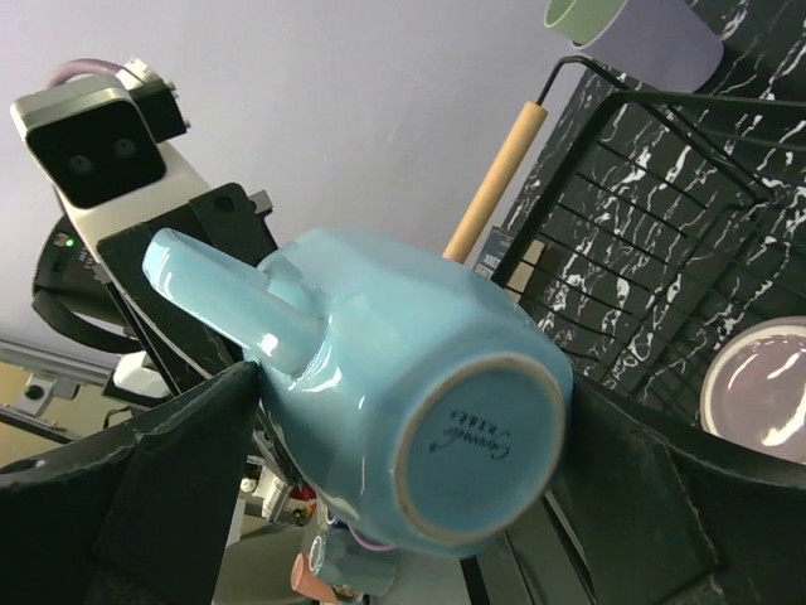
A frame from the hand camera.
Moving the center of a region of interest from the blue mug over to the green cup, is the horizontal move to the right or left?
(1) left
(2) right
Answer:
2
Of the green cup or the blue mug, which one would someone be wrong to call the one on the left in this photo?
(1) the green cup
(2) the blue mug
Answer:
1
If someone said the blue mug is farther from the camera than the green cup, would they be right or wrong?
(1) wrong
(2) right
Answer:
1
